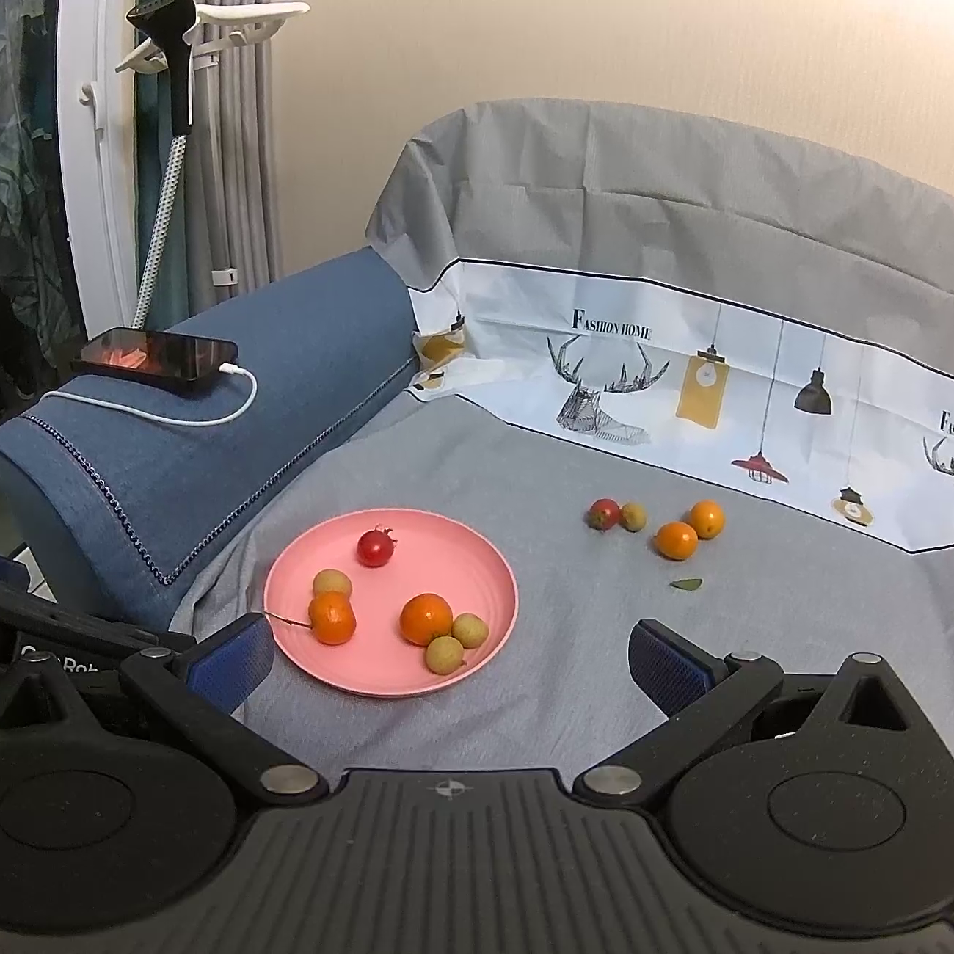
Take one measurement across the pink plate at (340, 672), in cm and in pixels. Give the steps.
Real size ≈ 19.8 cm
Edge pixels: (263, 602), (519, 602)
Size in the image = 519 - 263 = 256 px
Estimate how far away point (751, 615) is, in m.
0.434
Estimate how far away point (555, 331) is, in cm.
77.7
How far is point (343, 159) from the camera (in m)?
0.948
